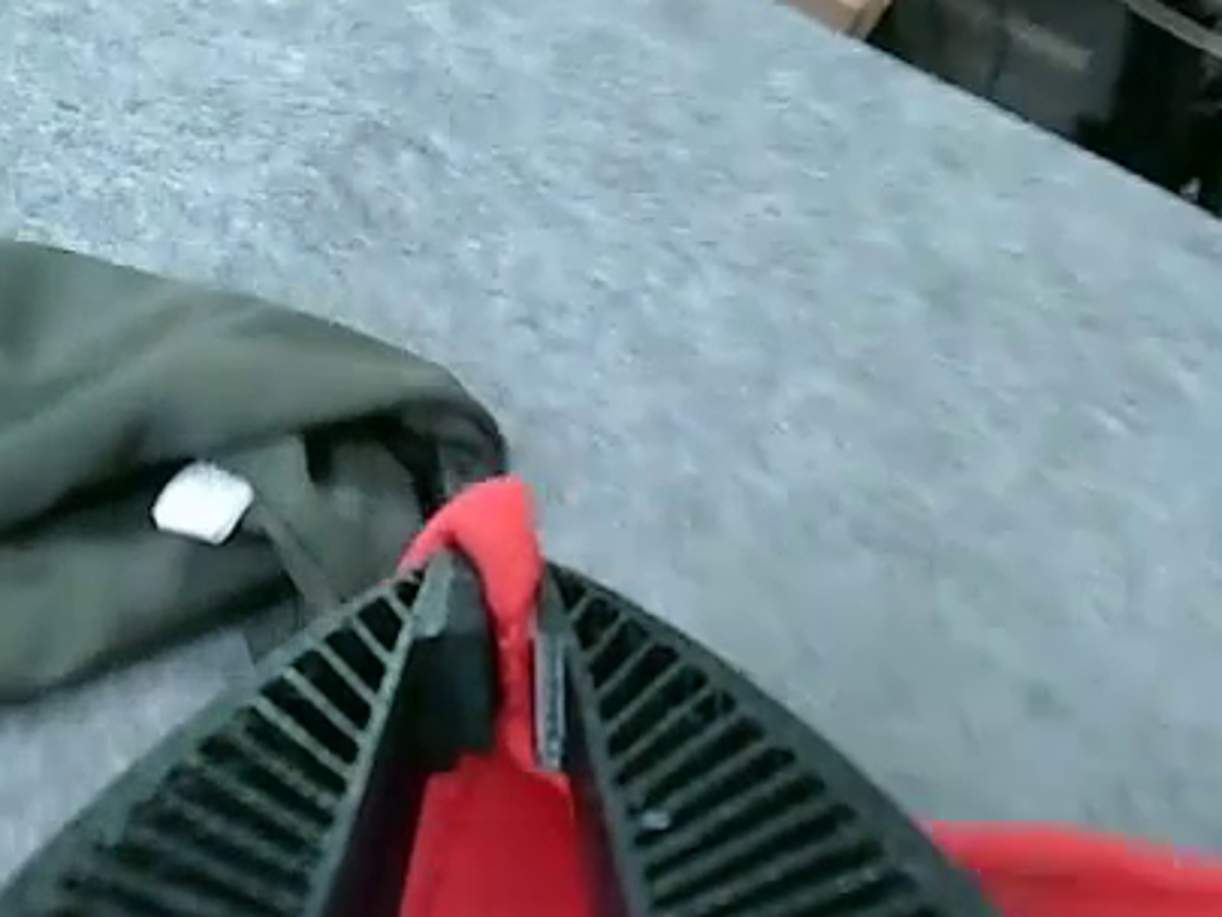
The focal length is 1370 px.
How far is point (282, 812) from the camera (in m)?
0.10
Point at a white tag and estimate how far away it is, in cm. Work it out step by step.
Position in the image: (203, 505)
Endpoints: (186, 535), (220, 467)
Size in pixels = √((220 − 186)² + (535 − 467)²) = 76 px
Physical size ≈ 1.3 cm
Distance from the camera = focal length × physical size ÷ size in pixels = 1370 × 1.3 ÷ 76 = 23.4 cm
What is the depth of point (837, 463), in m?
0.30
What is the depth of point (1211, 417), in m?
0.32
